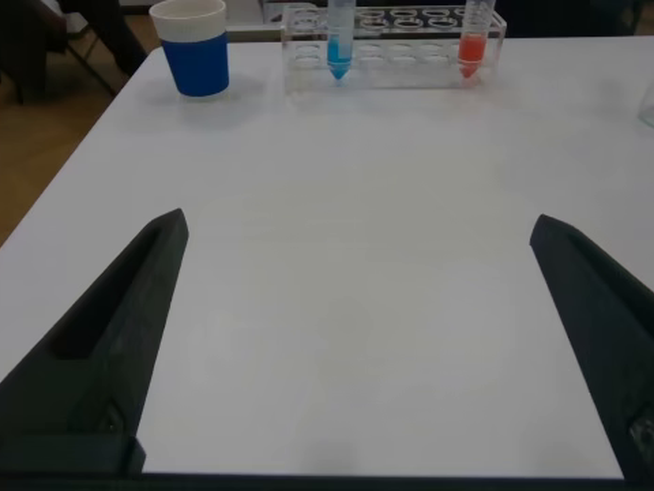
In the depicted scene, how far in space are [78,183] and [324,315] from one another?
0.851 feet

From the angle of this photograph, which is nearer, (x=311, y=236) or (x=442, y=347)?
(x=442, y=347)

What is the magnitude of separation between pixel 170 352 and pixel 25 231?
0.586 ft

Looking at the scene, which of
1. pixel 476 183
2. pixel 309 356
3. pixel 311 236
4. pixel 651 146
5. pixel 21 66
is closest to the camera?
pixel 309 356

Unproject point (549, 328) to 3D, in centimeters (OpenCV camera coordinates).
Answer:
(13.8, 5.1, 27.3)

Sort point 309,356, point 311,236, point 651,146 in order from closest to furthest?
point 309,356 → point 311,236 → point 651,146

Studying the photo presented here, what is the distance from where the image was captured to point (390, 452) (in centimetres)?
22.1

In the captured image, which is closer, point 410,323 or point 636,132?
point 410,323

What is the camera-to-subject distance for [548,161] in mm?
403

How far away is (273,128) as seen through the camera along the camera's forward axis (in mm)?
447

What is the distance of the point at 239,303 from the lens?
0.943 ft

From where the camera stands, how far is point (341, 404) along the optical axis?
0.24 m

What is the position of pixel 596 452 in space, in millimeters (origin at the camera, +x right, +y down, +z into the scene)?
(134, 103, 220)

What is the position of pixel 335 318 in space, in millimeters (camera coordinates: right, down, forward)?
(6, 46, 279)

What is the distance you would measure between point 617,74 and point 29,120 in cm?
223.1

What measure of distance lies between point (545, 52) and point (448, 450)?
0.57 meters

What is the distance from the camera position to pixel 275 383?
247mm

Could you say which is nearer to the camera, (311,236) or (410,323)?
(410,323)

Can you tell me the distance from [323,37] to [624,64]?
0.38 m

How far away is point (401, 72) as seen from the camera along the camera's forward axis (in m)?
0.51

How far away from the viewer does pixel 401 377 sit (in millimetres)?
250

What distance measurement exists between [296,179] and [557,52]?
442mm

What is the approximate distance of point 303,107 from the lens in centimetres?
48.1
